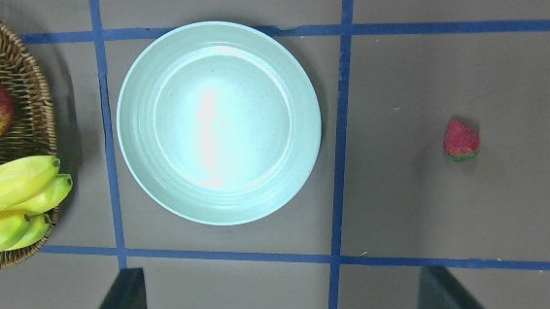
Question: Compare the true physical dimensions of the plate near (218, 120) and the red strawberry near (462, 141). Which is smaller?
Answer: The red strawberry.

Question: With the plate near (218, 120) as the reference, is the red strawberry near (462, 141) to its left or right in the image?
Answer: Right.

